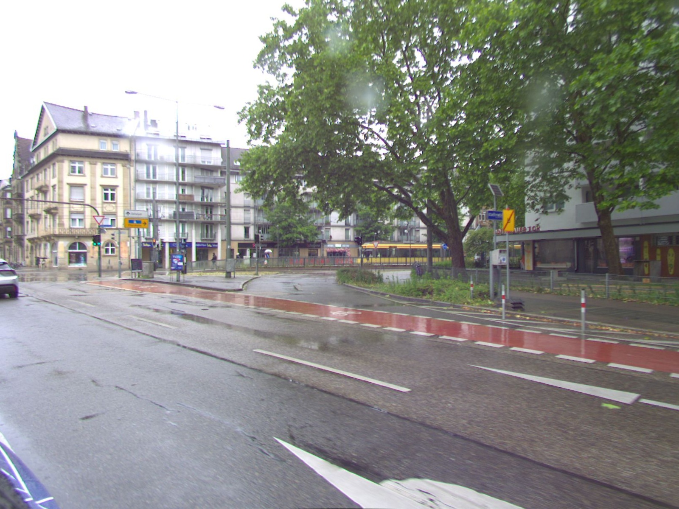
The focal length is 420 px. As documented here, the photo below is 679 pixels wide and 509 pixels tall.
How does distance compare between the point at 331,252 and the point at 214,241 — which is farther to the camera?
the point at 331,252

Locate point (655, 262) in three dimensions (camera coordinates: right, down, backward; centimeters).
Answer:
(1647, 42, -2182)

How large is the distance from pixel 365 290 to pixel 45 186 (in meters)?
64.1

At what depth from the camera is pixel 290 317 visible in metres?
11.0

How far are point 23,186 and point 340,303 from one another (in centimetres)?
8174

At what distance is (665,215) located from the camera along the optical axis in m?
26.3

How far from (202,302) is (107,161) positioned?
180ft

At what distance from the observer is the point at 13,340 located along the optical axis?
8.08 meters

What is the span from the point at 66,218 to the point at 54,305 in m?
52.7

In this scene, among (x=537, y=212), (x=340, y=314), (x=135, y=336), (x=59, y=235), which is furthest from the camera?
(x=59, y=235)

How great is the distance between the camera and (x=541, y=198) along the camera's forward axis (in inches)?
1398

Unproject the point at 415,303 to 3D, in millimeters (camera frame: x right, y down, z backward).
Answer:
(2856, 1807, -15923)

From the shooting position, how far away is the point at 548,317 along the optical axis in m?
10.8

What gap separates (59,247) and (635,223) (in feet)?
213

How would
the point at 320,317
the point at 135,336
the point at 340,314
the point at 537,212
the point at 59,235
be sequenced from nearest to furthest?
1. the point at 320,317
2. the point at 340,314
3. the point at 135,336
4. the point at 537,212
5. the point at 59,235

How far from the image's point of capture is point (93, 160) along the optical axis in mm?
59293

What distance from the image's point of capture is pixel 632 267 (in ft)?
93.0

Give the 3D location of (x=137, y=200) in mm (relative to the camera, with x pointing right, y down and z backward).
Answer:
(-29229, -7592, -61685)

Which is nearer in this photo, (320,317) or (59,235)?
(320,317)

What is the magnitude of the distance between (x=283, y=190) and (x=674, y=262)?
2453 centimetres

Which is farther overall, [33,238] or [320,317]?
[33,238]

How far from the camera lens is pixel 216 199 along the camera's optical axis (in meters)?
68.8

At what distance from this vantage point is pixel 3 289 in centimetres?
1583
